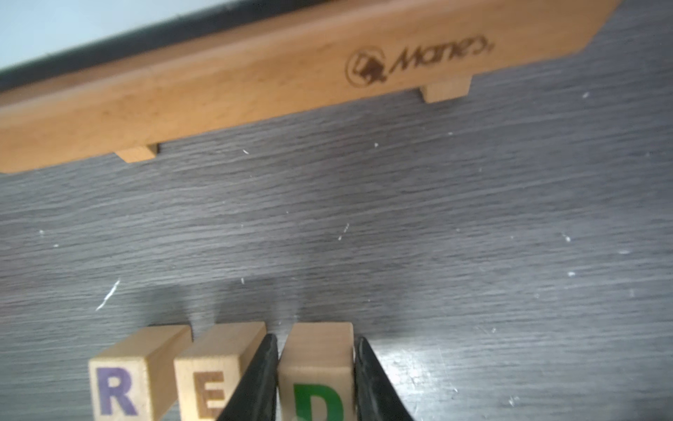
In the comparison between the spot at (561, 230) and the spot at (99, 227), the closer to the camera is the spot at (561, 230).
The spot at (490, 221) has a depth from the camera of 10.5 cm.
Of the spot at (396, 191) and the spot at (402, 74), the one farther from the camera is the spot at (396, 191).
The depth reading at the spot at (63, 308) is 14.2 cm.
